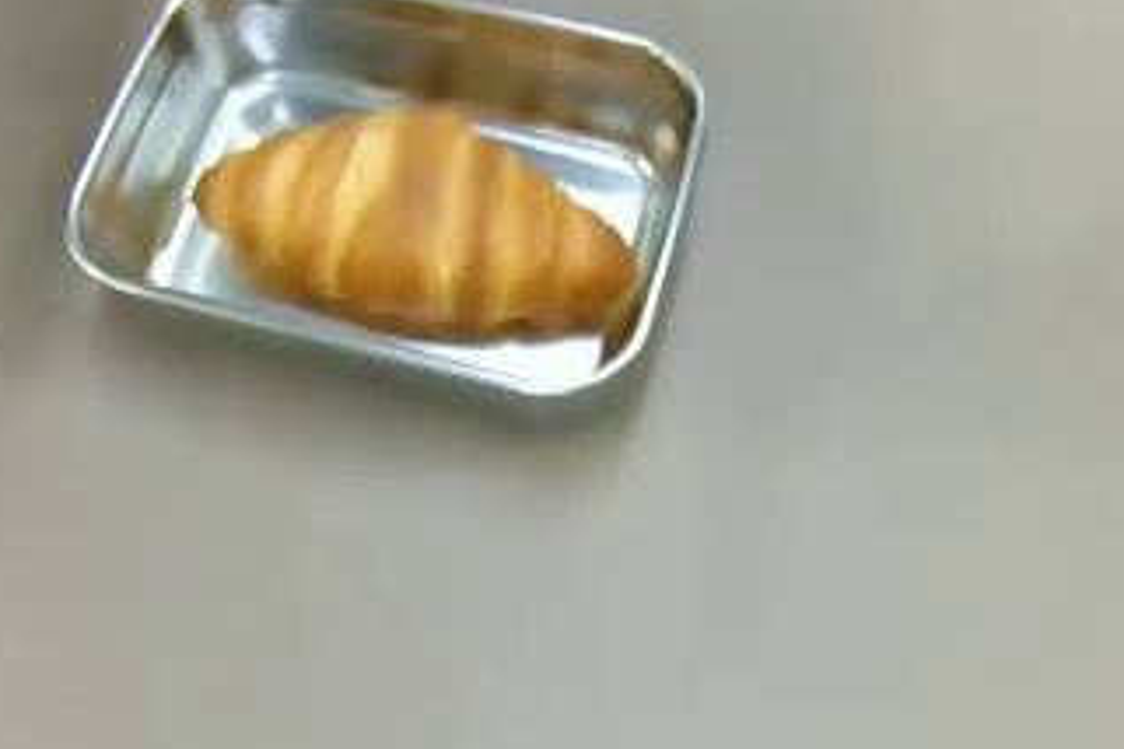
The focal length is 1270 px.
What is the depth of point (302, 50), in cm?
44.1
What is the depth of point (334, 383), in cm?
41.8
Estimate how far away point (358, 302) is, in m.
0.404
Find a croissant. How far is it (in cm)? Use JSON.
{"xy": [383, 218], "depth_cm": 39.3}
